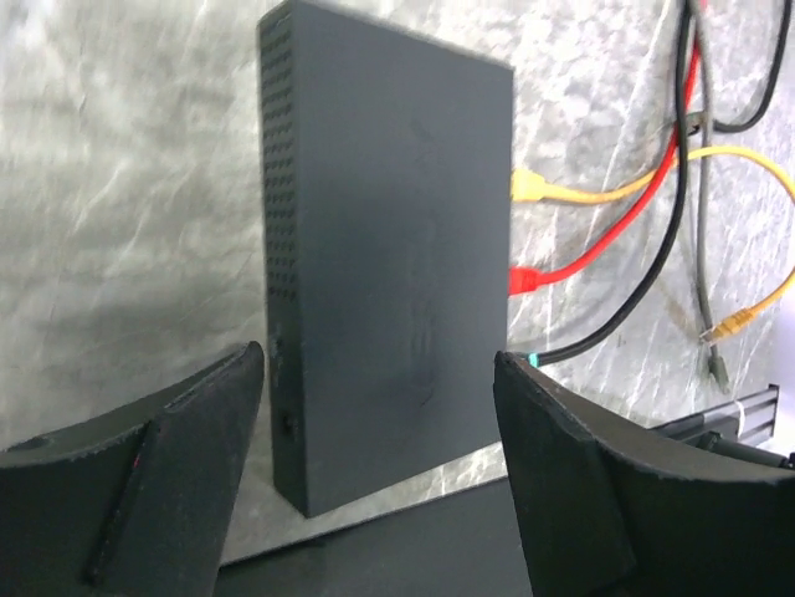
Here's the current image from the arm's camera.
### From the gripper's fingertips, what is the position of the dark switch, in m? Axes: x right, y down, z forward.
(0.003, -0.035, 0.014)

